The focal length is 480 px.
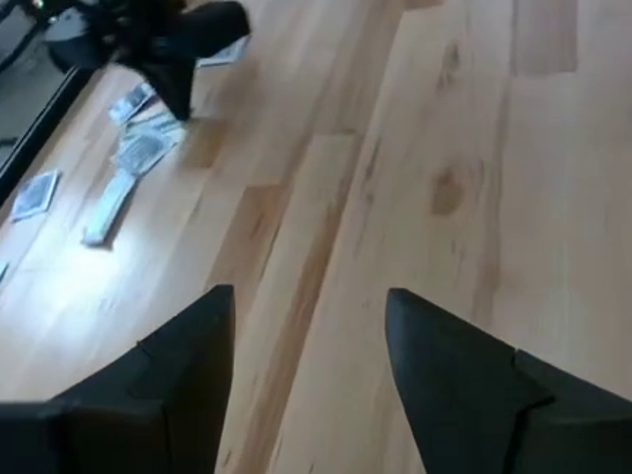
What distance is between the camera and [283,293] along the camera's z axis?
0.304m

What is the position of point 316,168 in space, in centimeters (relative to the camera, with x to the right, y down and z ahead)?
(0.0, -5.1, 35.5)

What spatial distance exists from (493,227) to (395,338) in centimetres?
19.8

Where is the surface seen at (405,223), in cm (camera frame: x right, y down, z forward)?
(5.5, -0.9, 30.1)

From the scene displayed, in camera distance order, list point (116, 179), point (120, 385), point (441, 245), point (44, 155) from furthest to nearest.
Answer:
1. point (44, 155)
2. point (116, 179)
3. point (441, 245)
4. point (120, 385)

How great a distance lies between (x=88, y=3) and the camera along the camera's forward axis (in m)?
0.360

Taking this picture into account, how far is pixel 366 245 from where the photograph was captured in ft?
0.992

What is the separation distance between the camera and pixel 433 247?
285 mm

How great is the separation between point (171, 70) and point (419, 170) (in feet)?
0.785

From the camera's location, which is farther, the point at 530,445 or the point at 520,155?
the point at 520,155

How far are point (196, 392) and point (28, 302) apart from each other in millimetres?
397

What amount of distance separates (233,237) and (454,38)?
23.3 cm

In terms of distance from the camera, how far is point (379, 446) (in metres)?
0.235

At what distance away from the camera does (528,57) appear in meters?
0.341

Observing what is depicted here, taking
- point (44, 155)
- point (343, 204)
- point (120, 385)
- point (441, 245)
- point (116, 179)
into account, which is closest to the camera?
point (120, 385)

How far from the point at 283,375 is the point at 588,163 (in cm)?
21.2

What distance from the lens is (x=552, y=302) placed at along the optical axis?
24.6cm

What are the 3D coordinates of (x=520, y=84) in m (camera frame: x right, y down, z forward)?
(0.137, -0.103, 0.331)

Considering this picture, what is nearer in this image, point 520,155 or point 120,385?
point 120,385

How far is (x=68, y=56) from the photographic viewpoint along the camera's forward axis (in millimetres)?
349

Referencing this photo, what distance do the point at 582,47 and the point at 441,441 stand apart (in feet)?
1.092

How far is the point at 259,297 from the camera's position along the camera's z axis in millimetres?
309

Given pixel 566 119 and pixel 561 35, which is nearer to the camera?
pixel 566 119
